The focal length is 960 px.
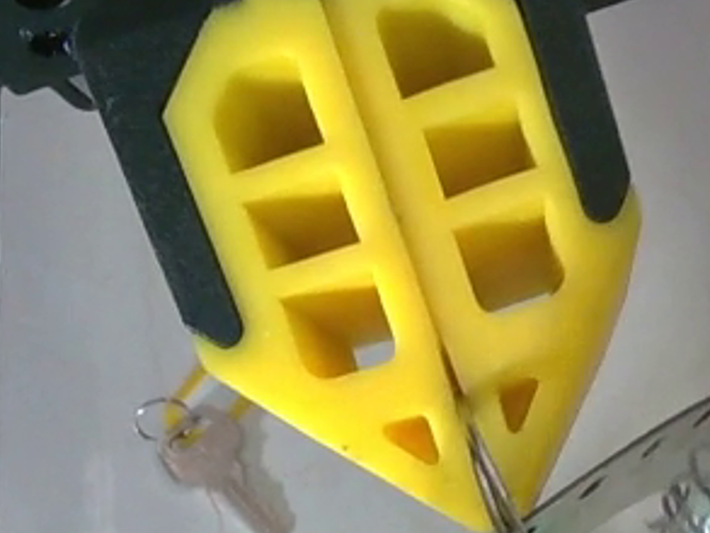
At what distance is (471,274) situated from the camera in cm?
10.8

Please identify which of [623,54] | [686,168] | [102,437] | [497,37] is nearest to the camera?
[497,37]

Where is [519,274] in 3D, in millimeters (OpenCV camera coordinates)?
(19, 1, 111)

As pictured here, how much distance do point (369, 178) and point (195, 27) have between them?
2.5cm

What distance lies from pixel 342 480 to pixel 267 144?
0.202 m

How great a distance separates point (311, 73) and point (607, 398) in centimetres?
22.3

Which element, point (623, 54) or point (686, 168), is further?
point (623, 54)

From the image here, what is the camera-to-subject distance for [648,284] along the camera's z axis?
12.53 inches

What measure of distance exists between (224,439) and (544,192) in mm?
226

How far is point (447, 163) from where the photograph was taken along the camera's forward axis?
106 millimetres

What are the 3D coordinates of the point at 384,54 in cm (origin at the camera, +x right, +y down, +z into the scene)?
(0.3, -2.2, 10.2)

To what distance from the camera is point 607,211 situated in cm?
10.0

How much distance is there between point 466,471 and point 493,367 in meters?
0.012

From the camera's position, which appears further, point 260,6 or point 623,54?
point 623,54

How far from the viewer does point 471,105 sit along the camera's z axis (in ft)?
0.331

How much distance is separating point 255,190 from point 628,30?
12.45 inches

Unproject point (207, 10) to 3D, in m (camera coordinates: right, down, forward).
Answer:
(-0.015, -0.027, 0.106)

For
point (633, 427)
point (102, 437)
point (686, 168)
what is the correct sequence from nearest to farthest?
point (633, 427) → point (102, 437) → point (686, 168)

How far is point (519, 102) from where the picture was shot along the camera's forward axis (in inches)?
3.95

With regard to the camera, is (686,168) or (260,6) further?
(686,168)

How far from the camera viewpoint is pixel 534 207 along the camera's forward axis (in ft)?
0.333

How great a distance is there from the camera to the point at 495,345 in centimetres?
10.3

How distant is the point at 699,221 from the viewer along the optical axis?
328 mm
